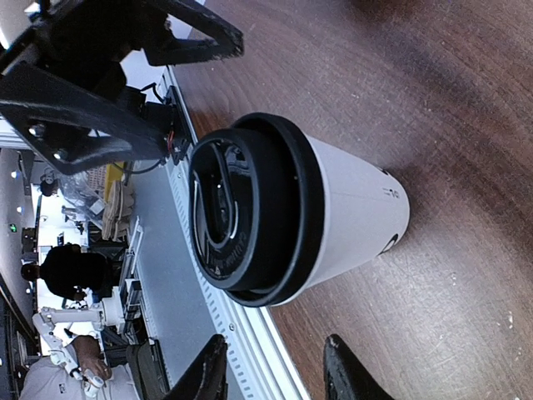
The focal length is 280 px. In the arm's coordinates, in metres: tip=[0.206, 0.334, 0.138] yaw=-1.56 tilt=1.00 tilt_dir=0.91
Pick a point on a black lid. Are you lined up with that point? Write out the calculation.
Black lid: at (256, 179)
Going straight down, the gripper lands at: (415, 290)
Error right in the picture ≈ -0.001 m
Error up in the picture ≈ 0.061 m
Picture right, in the arm's axes = (cos(yaw), sin(yaw)) = (cos(-1.56), sin(-1.56)) = (0.011, -1.000)
Picture up, in the arm's axes = (-sin(yaw), cos(yaw)) = (1.000, 0.011)
Move = error right × picture right + error up × picture up = -0.001 × (0.011, -1.000) + 0.061 × (1.000, 0.011) = (0.061, 0.002) m
Target = tip + move = (0.206, 0.334) + (0.061, 0.002) = (0.267, 0.336) m
Distance to move = √(0.061² + 0.002²) = 0.061 m
Lined up (within 0.02 m)? 0.061 ≥ 0.02, so no
